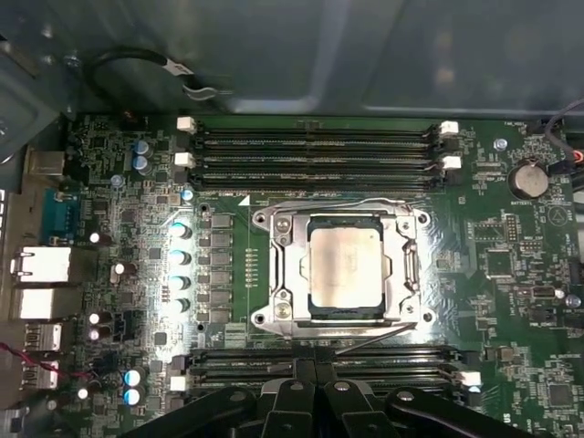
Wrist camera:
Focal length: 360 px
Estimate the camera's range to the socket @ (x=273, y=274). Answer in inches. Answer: 7.9 inches, roughly.
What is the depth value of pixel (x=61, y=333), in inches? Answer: Around 7.2 inches.
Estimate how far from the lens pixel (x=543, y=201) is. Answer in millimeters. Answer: I'd estimate 220 millimeters.
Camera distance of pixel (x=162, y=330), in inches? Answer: I'd say 7.8 inches.
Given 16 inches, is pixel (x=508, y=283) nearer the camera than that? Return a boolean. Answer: True
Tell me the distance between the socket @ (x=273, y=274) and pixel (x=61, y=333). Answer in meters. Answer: Just about 0.112 meters.
